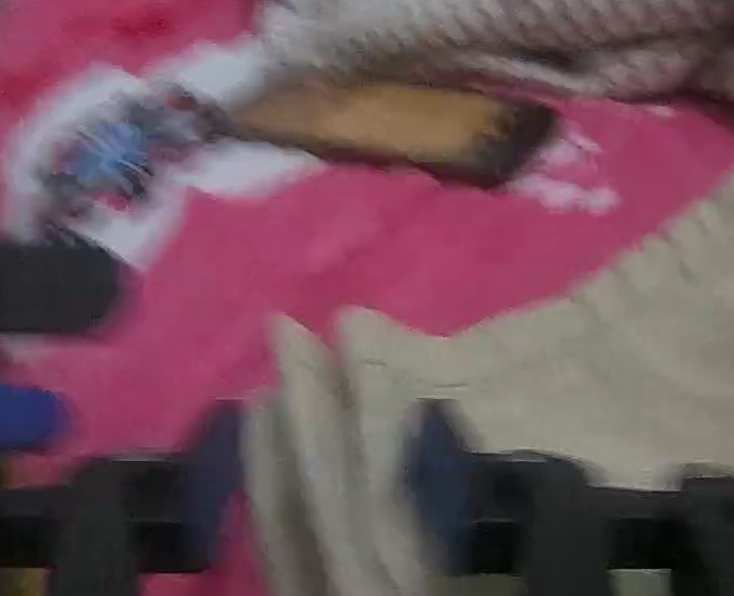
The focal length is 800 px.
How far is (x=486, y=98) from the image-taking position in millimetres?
385

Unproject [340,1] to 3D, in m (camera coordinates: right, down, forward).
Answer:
(-0.014, -0.167, 0.439)

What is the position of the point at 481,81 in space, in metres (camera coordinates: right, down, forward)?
(0.058, -0.108, 0.397)

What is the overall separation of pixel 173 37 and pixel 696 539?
0.520 metres

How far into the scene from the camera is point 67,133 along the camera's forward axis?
429mm

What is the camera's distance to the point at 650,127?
1.142ft

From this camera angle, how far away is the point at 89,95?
0.465 metres

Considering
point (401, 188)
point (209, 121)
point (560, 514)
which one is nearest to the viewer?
point (560, 514)

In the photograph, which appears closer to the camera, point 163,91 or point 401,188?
point 401,188

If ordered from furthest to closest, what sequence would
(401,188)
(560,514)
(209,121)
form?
(209,121)
(401,188)
(560,514)

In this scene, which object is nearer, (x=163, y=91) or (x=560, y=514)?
(x=560, y=514)

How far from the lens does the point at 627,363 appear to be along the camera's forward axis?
175mm

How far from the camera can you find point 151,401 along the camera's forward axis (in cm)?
24.8

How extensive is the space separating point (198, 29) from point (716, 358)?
1.499 ft

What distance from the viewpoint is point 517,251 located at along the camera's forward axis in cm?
28.1

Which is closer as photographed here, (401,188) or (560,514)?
(560,514)

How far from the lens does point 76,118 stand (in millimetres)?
443

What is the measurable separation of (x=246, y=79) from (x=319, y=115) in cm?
7.3

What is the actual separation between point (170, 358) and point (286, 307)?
0.138 ft

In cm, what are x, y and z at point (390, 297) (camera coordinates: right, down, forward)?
(0.8, 0.0, 26.6)

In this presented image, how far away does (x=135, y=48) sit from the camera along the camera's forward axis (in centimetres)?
51.5

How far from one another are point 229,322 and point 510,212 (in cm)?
11.2

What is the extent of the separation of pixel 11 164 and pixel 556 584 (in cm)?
44.6
